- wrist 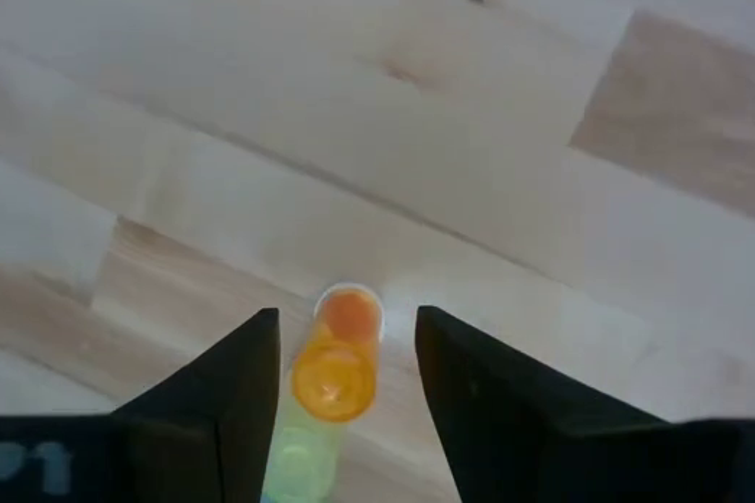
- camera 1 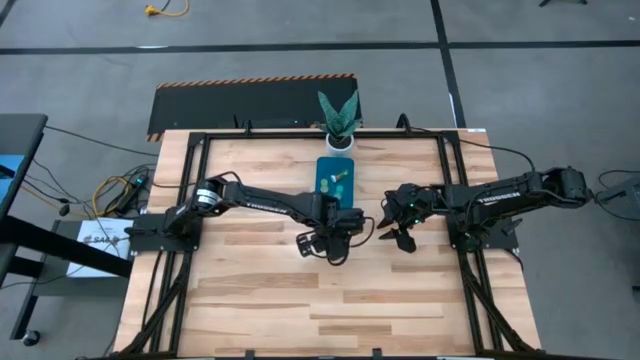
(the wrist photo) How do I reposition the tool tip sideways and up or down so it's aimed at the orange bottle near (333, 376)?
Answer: Shift it 4 millimetres to the left and 16 millimetres down.
